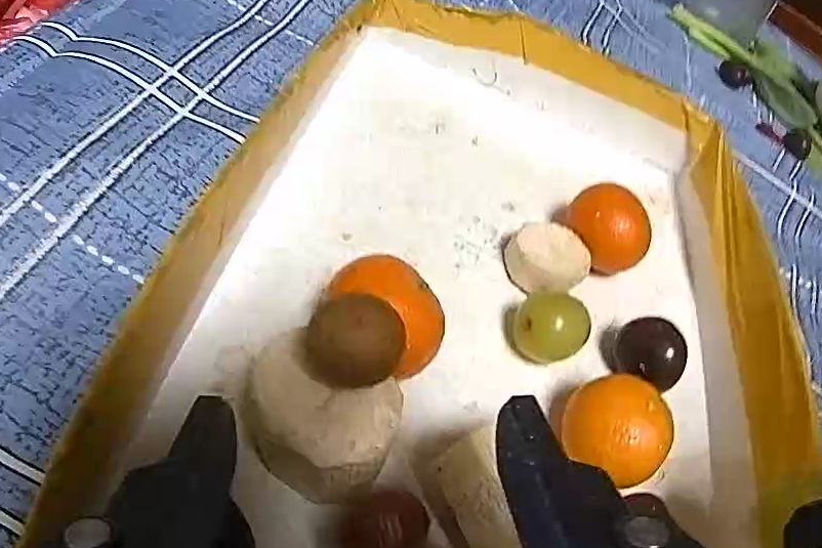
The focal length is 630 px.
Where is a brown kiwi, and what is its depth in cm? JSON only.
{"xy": [357, 340], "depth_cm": 13.5}
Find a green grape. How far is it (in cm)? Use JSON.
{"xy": [551, 327], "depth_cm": 19.3}
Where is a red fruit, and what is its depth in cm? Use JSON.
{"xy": [384, 527], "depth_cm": 14.3}
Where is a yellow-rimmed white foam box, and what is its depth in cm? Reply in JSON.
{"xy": [471, 28], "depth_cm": 28.5}
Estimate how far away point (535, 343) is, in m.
0.195
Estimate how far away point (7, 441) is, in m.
0.131
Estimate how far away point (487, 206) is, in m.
0.248
